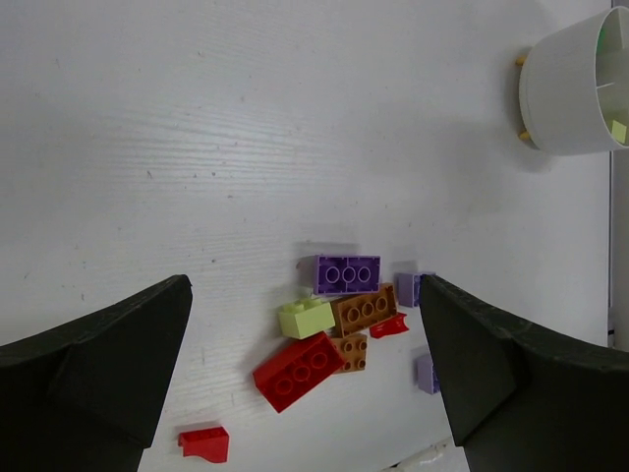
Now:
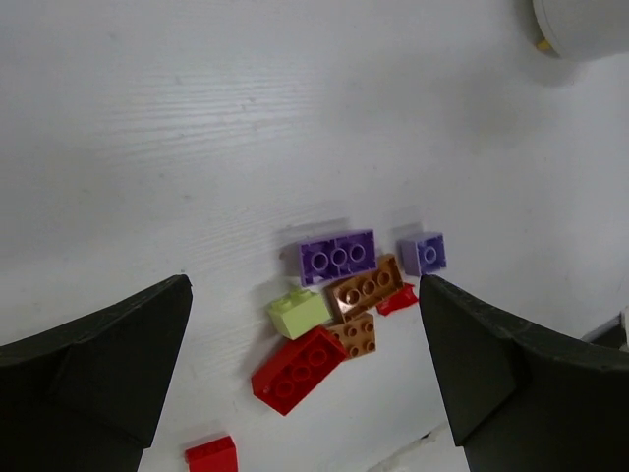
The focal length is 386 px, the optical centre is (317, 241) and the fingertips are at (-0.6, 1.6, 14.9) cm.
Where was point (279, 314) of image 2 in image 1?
[291, 314]
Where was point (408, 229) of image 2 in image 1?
[405, 265]
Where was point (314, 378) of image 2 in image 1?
[312, 380]
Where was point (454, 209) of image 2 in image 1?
[446, 256]
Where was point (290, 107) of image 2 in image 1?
[326, 141]
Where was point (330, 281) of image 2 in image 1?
[338, 295]
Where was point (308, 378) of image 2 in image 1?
[306, 379]
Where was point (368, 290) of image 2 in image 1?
[366, 311]
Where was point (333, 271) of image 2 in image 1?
[341, 287]
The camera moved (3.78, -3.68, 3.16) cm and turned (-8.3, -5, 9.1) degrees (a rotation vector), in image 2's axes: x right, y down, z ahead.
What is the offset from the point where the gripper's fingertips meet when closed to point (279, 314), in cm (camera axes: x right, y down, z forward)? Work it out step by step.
Match in image 1: (291, 314)
Lens distortion: small
Without the rotation = (291, 314) rotated by (8.3, 5, -9.1) degrees = (332, 258)
Shift in y = 258 - 314 = -56 px
Pixels from centre = 258 - 241 = 17 px
Depth = (focal length * move down - pixels from centre * move ahead) / shift = (386 * (-3.68) - 17 * 3.16) / (-56) = (-1420.48 - 53.72) / (-56) = -1474.2 / (-56) = 26.3 cm
Right of the camera = (x - centre x) * depth / focal length = (279 - 317) * 26.3 / 386 = -2.6 cm
Down from the camera = (y - centre y) * depth / focal length = (314 - 241) * 26.3 / 386 = 5.0 cm
Offset = (right, down, depth) - fingertips = (-2.6, 5.0, 26.3) - (-0.6, 1.6, 14.9) = (-2.0, 3.4, 11.4) cm
Between the fingers? no
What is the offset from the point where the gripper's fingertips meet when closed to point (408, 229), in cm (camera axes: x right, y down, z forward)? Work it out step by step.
Match in image 1: (405, 265)
Lens distortion: small
Without the rotation = (405, 265) rotated by (8.3, 5, -9.1) degrees = (440, 192)
Shift in y = 192 - 229 = -37 px
Pixels from centre = 192 - 241 = -49 px
Depth = (focal length * move down - pixels from centre * move ahead) / shift = (386 * (-3.68) - (-49) * 3.16) / (-37) = (-1420.48 - (-154.84)) / (-37) = -1265.64 / (-37) = 34.2 cm
Right of the camera = (x - centre x) * depth / focal length = (408 - 317) * 34.2 / 386 = 8.1 cm
Down from the camera = (y - centre y) * depth / focal length = (229 - 241) * 34.2 / 386 = -1.1 cm
Offset = (right, down, depth) - fingertips = (8.1, -1.1, 34.2) - (-0.6, 1.6, 14.9) = (8.7, -2.7, 19.3) cm
Between the fingers? no
